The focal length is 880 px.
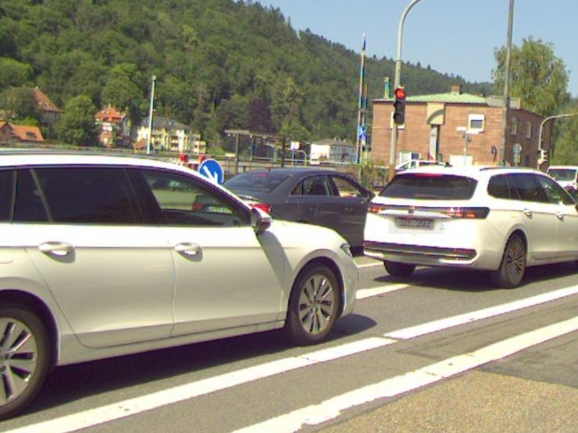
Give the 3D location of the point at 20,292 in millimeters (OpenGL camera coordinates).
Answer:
(-1583, -430, -5349)

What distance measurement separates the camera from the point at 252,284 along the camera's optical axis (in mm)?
6589

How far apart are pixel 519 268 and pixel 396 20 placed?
10.1m

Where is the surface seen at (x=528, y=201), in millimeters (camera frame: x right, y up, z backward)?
(3150, 196, -11354)

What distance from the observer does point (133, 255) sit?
5734 millimetres

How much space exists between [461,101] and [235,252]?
63.1 meters

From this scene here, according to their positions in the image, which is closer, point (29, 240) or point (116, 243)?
point (29, 240)

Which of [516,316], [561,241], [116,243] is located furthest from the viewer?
[561,241]

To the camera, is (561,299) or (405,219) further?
(405,219)

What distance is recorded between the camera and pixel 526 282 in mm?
10646

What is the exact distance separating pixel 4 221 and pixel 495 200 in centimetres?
683

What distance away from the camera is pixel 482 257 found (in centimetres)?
1041

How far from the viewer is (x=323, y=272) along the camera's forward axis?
23.8ft

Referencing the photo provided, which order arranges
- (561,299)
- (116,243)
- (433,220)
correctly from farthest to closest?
(433,220), (561,299), (116,243)

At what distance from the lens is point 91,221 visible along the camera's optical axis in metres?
5.55

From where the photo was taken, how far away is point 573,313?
866 centimetres

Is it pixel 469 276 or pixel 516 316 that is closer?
pixel 516 316

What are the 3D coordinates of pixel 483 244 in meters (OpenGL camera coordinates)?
(2.31, -0.33, -10.30)

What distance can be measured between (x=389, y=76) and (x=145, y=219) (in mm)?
15809

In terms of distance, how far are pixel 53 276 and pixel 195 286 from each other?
114cm

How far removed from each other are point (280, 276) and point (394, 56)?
49.2 ft

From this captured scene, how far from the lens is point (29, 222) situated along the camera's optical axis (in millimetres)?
5238

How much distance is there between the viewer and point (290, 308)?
6841mm
